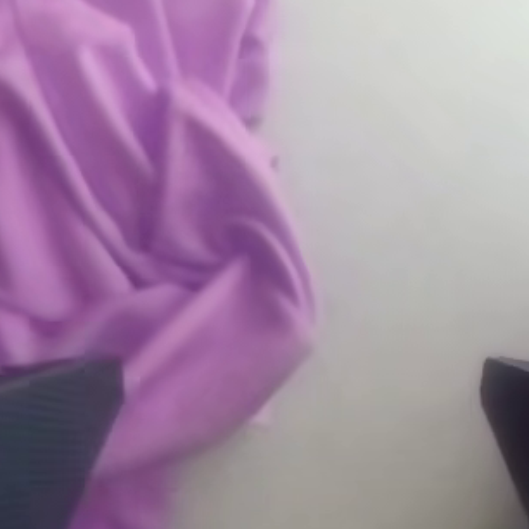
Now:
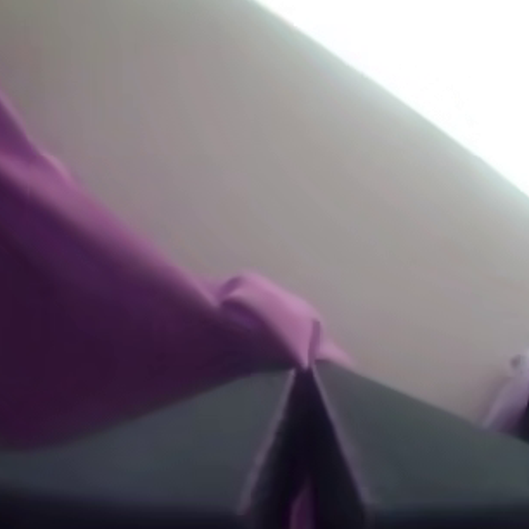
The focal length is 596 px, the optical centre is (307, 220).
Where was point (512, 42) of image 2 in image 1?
out of view
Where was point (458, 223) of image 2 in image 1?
out of view
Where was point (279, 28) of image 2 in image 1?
out of view
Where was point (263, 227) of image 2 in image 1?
out of view
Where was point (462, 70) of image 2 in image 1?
out of view
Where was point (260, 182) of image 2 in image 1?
out of view
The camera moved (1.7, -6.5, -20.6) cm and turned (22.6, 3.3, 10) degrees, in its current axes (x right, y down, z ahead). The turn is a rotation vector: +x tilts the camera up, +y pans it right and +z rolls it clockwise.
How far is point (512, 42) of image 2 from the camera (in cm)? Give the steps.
In image 1: out of view, so can't triangulate
Depth by eye ≈ 66.5 cm
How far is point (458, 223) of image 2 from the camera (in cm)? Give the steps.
In image 1: out of view, so can't triangulate
Depth by eye ≈ 55.3 cm
